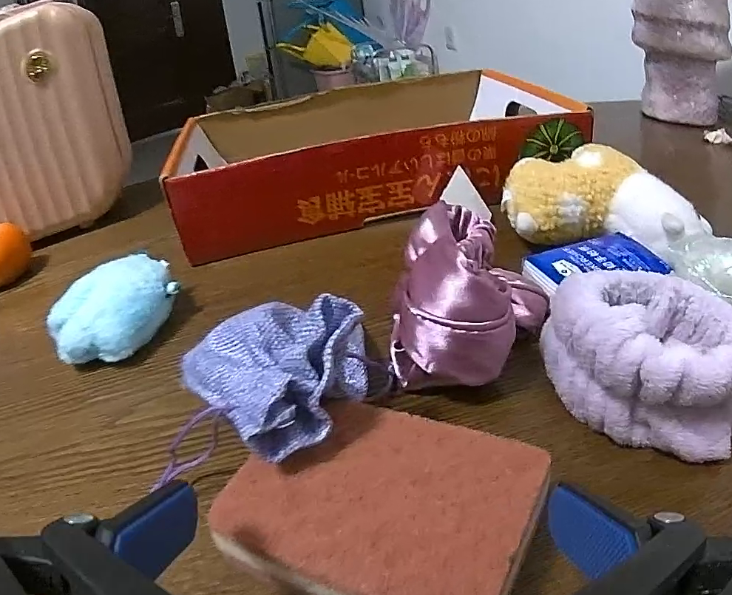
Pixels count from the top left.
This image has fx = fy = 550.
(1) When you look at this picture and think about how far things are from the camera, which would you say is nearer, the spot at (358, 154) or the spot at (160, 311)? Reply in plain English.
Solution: The spot at (160, 311) is nearer.
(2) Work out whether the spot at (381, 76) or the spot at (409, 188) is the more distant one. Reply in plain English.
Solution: Looks like the spot at (381, 76).
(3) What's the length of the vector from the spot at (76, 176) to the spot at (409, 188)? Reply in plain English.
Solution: Estimated: 32.5 cm.
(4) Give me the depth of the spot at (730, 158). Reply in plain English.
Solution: I'd estimate 49.7 cm.
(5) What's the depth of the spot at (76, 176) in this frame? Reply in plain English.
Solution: Approximately 47.9 cm.
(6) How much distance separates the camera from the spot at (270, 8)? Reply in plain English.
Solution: Its depth is about 269.8 cm.
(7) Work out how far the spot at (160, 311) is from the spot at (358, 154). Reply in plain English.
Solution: Close to 17.0 cm.
